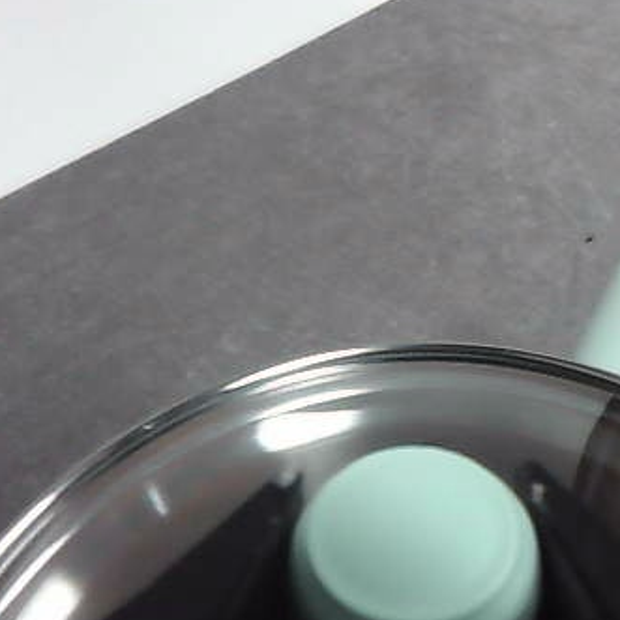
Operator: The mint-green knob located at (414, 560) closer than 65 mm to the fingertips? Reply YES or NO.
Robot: YES
